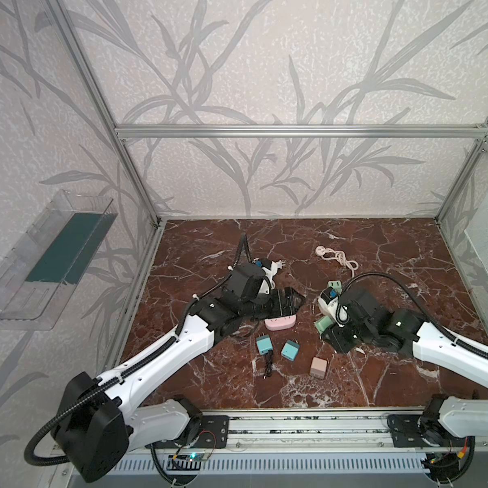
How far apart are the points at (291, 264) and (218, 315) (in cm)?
56.0
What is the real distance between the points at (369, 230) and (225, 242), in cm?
57.7
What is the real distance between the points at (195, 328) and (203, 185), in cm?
75.1
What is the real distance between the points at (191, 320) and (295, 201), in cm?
78.3
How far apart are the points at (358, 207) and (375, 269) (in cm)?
30.5
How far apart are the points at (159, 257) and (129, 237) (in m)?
0.128
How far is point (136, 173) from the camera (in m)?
1.080
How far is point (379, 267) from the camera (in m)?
1.089
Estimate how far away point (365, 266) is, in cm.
109.1
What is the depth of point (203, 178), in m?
1.134
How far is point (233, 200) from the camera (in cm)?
122.4
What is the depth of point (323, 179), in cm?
115.0
